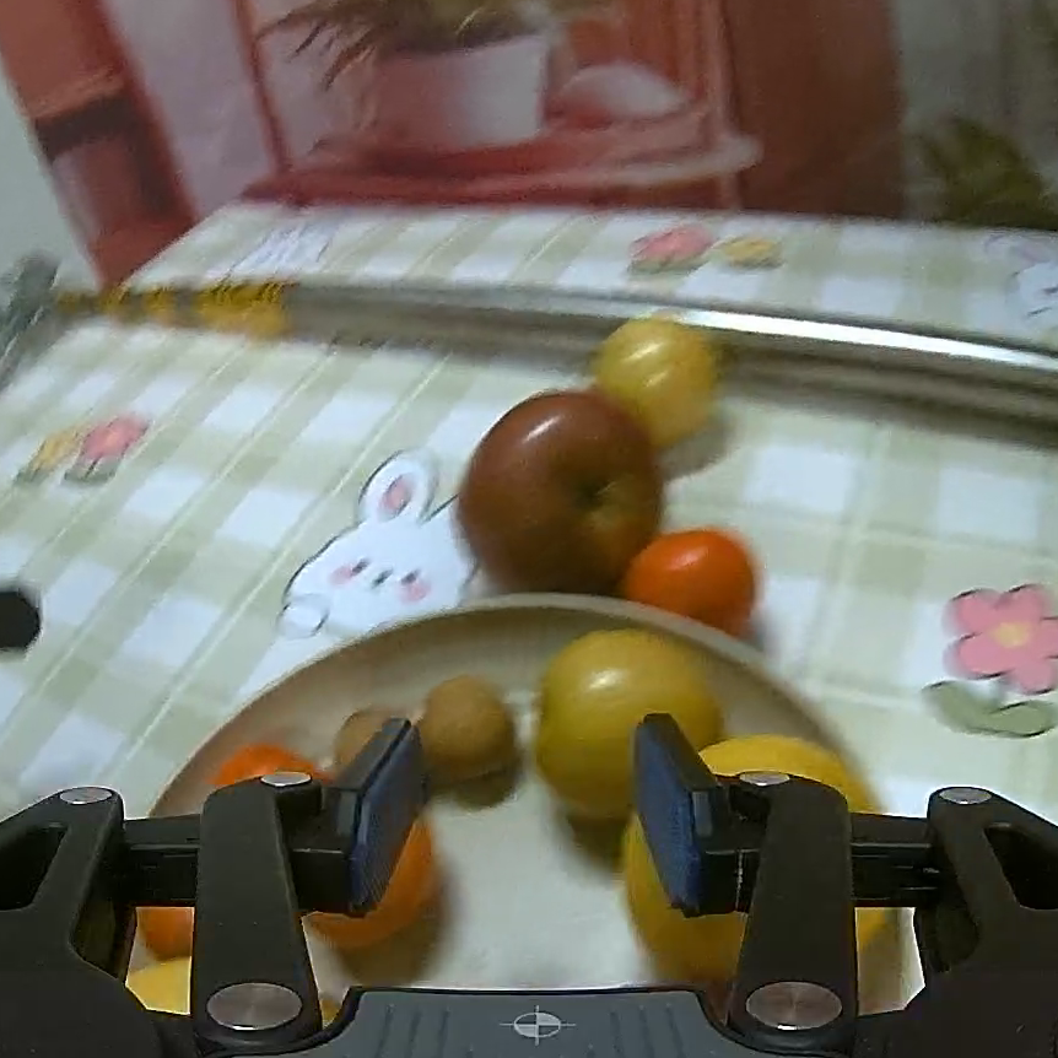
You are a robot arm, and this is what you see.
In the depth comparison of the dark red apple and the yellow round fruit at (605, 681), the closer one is the yellow round fruit.
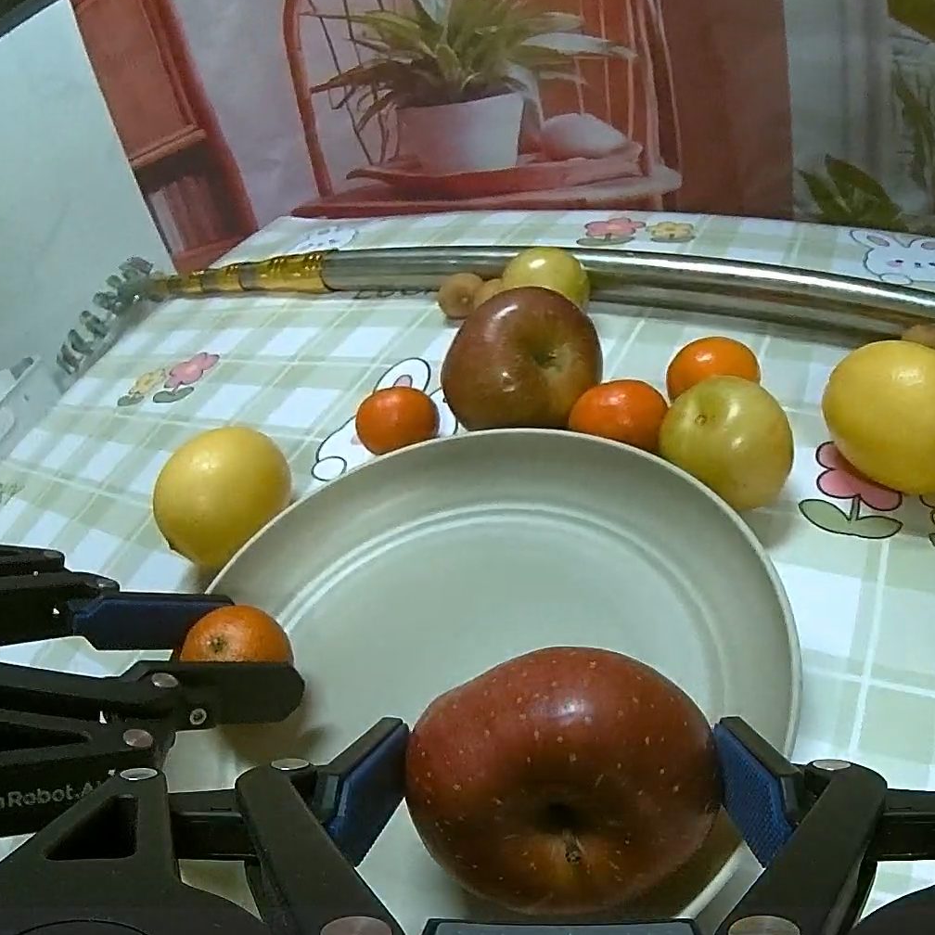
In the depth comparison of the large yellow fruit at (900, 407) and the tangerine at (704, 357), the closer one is the large yellow fruit.
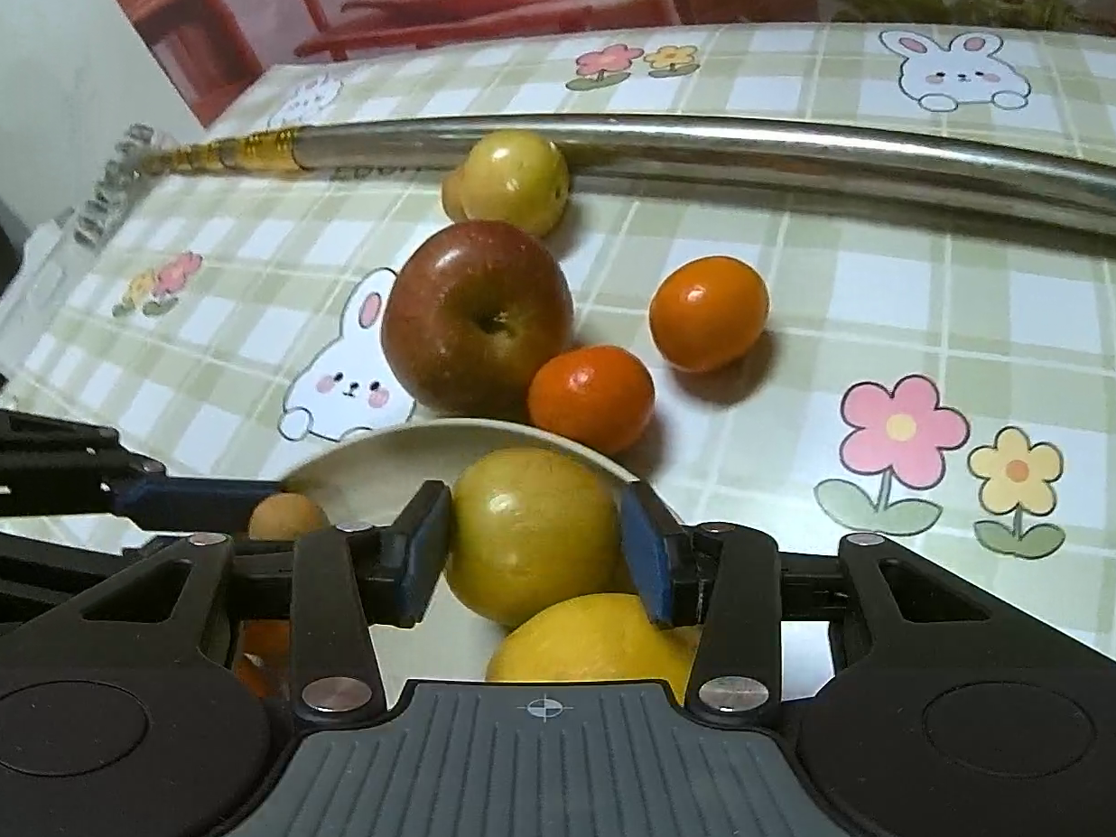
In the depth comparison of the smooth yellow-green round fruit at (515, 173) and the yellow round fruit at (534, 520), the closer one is the yellow round fruit.
